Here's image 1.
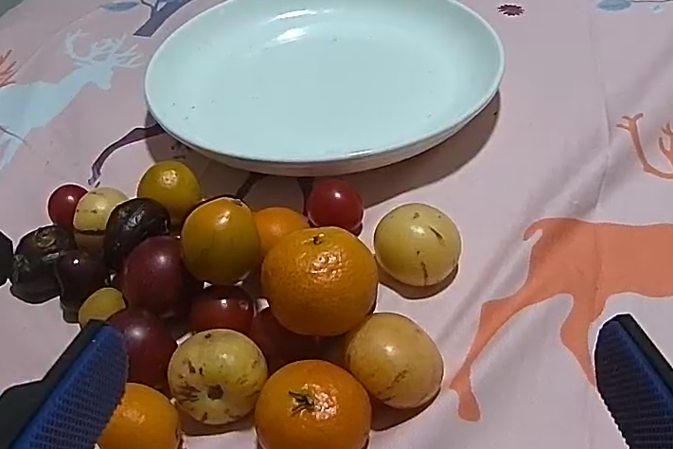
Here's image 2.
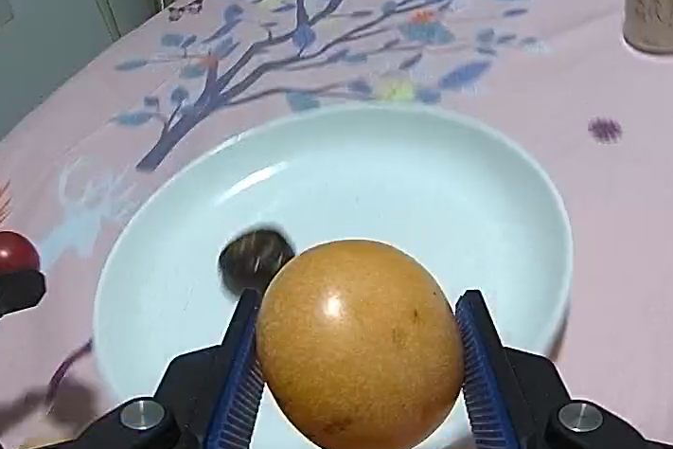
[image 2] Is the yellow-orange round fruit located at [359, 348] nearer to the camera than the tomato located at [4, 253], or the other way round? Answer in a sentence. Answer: Of the tomato located at [4, 253] and the yellow-orange round fruit located at [359, 348], the one in front from the camera's view is the yellow-orange round fruit.
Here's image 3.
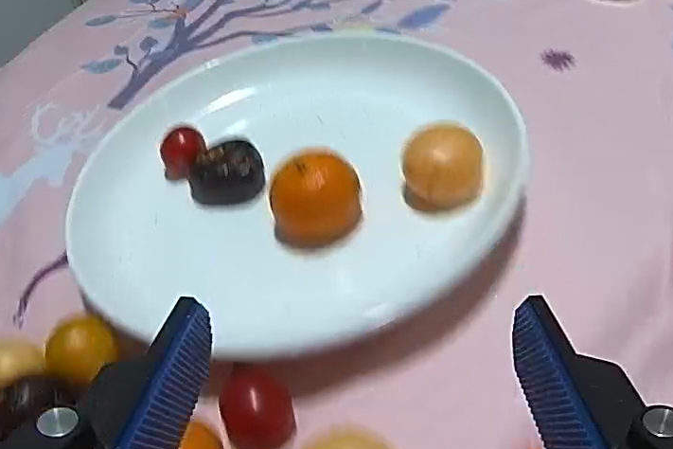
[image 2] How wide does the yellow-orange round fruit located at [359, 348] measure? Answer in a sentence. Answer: The width across the yellow-orange round fruit located at [359, 348] works out to 3.7cm.
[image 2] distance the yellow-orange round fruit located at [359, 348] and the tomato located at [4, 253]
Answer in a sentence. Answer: The actual distance between the yellow-orange round fruit located at [359, 348] and the tomato located at [4, 253] is close to 19.5cm.
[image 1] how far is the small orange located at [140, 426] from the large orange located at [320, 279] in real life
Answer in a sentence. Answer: The distance of the large orange located at [320, 279] from the small orange located at [140, 426] is about 9.2cm.
